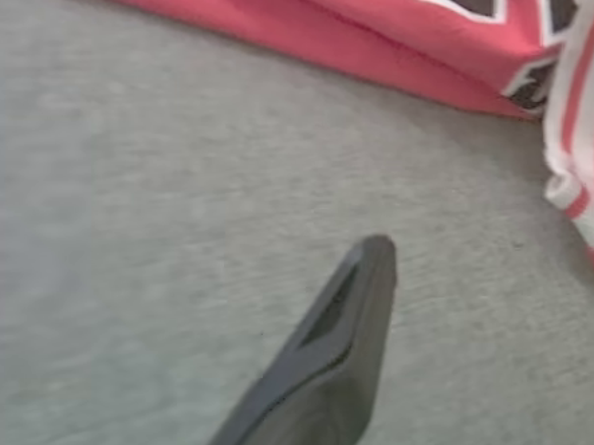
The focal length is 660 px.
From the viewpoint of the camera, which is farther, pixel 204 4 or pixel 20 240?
pixel 204 4

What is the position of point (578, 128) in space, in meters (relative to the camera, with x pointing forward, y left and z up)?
(0.140, -0.063, 0.022)

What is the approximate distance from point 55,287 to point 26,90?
5.4cm

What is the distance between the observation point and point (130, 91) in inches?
6.79

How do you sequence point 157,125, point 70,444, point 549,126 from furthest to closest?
point 157,125 > point 549,126 > point 70,444

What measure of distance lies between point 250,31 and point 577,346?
11.7cm

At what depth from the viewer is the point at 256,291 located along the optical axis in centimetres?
14.1

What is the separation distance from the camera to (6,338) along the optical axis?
0.438 feet

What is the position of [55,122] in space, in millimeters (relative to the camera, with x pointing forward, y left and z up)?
(165, 50, 22)

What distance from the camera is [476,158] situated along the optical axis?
168mm

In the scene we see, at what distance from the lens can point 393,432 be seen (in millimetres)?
126

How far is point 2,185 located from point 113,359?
46 millimetres

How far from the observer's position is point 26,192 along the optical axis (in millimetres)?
153

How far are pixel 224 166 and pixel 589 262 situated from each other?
0.089 metres

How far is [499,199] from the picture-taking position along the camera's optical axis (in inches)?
6.31

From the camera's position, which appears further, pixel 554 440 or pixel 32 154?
pixel 32 154

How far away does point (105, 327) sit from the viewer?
0.445ft

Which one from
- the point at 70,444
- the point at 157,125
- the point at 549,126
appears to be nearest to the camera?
the point at 70,444

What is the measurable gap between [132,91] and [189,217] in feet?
0.132

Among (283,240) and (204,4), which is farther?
(204,4)

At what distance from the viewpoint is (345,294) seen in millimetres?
94

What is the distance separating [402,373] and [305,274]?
2.9cm

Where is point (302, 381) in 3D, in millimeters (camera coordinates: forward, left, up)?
(81, -1, -19)
